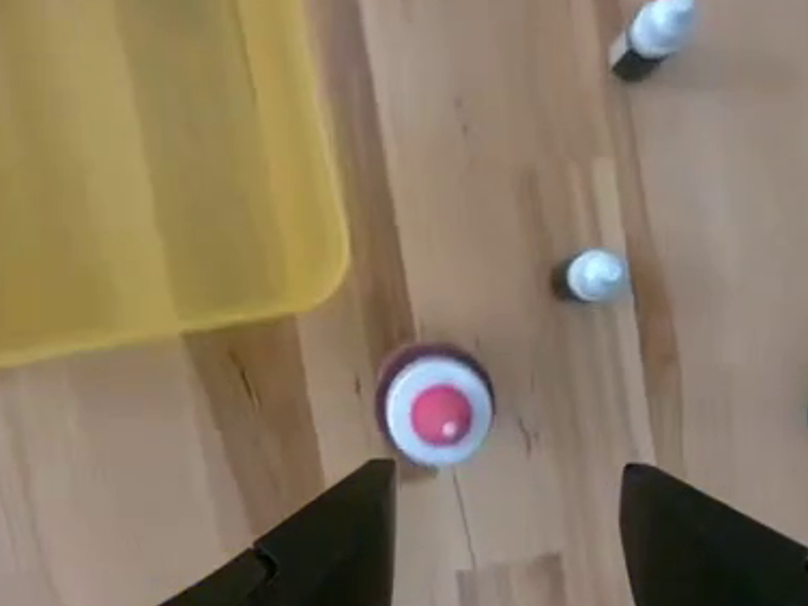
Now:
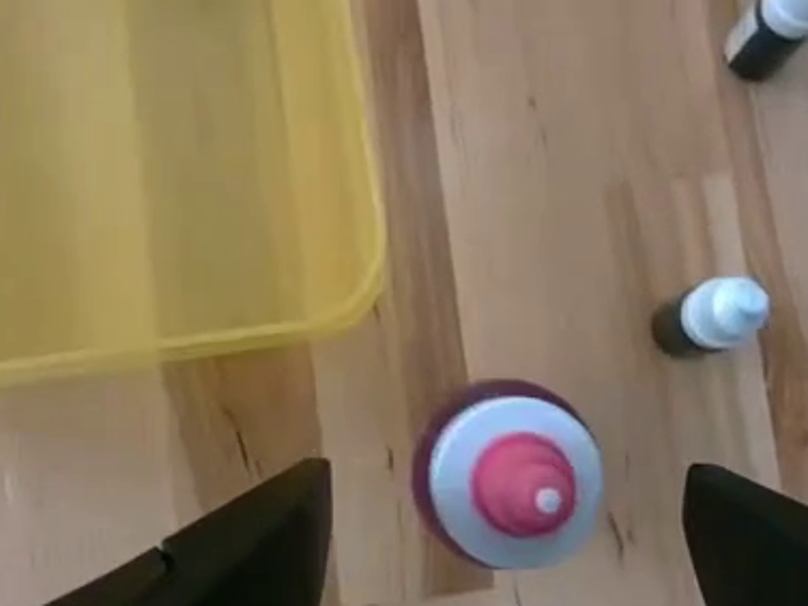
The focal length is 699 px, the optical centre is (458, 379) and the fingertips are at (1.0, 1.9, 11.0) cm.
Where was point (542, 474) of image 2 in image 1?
[460, 410]
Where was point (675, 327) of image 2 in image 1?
[565, 284]
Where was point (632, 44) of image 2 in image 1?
[536, 52]
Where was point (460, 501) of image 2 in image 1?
[406, 428]
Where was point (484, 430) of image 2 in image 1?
[418, 384]
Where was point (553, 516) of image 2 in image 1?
[472, 433]
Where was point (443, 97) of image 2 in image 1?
[387, 102]
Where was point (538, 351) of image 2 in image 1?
[465, 300]
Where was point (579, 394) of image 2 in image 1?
[496, 332]
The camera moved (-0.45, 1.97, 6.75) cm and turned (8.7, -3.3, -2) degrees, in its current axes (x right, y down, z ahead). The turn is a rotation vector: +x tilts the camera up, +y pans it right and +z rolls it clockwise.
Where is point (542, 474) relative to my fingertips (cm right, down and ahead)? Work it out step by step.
Same point in image 1: (460, 410)
Lens distortion: small
Corrected for the turn = (460, 410) rotated by (-8.7, 3.3, 2) degrees = (498, 519)
Disparity in y = 519 - 474 = 45 px
Pixels from centre = 519 - 379 = 140 px
Depth = (focal length · move down - pixels from centre · move ahead) / disparity = (699 · 1.97 - 140 · 6.75) / 45 = (1377.03 - 945) / 45 = 432.03 / 45 = 9.6 cm
Right of the camera = (x - centre x) · depth / focal length = (542 - 458) · 9.6 / 699 = 1.2 cm
Down from the camera = (y - centre y) · depth / focal length = (474 - 379) · 9.6 / 699 = 1.3 cm
Offset = (right, down, depth) - fingertips = (1.2, 1.3, 9.6) - (1.0, 1.9, 11.0) = (0.2, -0.6, -1.4) cm
Between the fingers? yes
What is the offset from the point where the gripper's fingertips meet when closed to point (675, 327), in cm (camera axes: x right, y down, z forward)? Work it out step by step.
Same point in image 1: (565, 284)
Lens distortion: small
Corrected for the turn = (565, 284) rotated by (-8.7, 3.3, 2) degrees = (607, 395)
Disparity in x = 607 - 675 = -68 px
Pixels from centre = 607 - 458 = 149 px
Depth = (focal length · move right - pixels from centre · move ahead) / disparity = (699 · (-0.45) - 149 · 6.75) / (-68) = (-314.55 - 1005.75) / (-68) = -1320.3 / (-68) = 19.4 cm
Right of the camera = (x - centre x) · depth / focal length = (675 - 458) · 19.4 / 699 = 6.0 cm
Down from the camera = (y - centre y) · depth / focal length = (327 - 379) · 19.4 / 699 = -1.4 cm
Offset = (right, down, depth) - fingertips = (6.0, -1.4, 19.4) - (1.0, 1.9, 11.0) = (5.0, -3.3, 8.4) cm
Between the fingers? no
